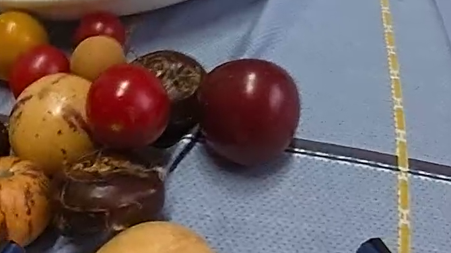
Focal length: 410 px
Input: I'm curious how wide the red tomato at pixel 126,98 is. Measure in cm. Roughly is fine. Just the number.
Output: 3
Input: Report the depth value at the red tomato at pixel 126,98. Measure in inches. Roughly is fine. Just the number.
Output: 6
